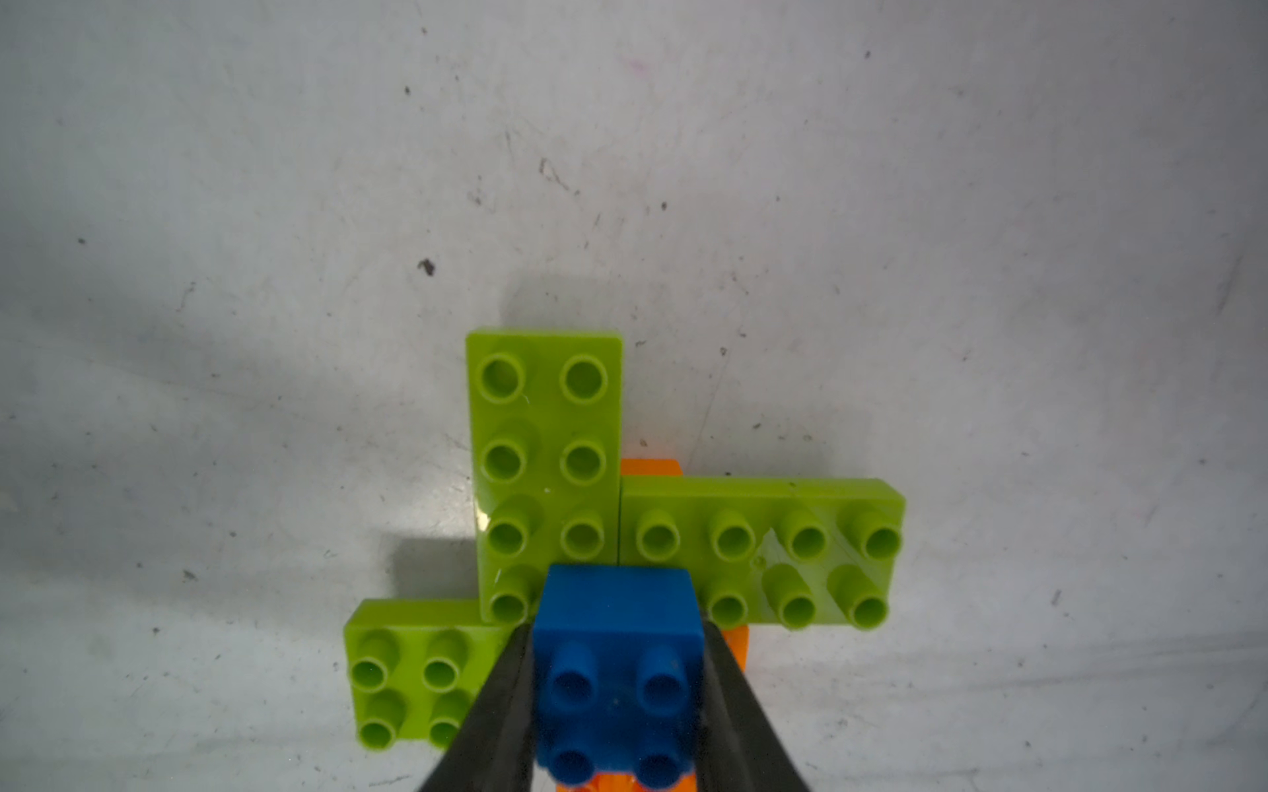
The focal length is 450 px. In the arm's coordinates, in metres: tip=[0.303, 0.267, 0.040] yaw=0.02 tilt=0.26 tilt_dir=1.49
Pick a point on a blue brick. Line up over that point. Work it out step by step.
Blue brick: at (617, 604)
Spot straight below the gripper: (624, 649)
Gap right in the picture ≈ -0.002 m
Gap up in the picture ≈ 0.016 m
Picture right, in the arm's axes = (cos(yaw), sin(yaw)) = (cos(0.02), sin(0.02)) = (1.000, 0.020)
Picture up, in the arm's axes = (-sin(yaw), cos(yaw)) = (-0.020, 1.000)
Move = gap right × picture right + gap up × picture up = -0.002 × (1.000, 0.020) + 0.016 × (-0.020, 1.000) = (-0.002, 0.016) m
New position = tip + move = (0.303, 0.267) + (-0.002, 0.016) = (0.301, 0.283) m
Length of the move = √((-0.002)² + 0.016²) = 0.016 m
Lined up before moving (within 0.02 m)? 0.016 < 0.02, so yes
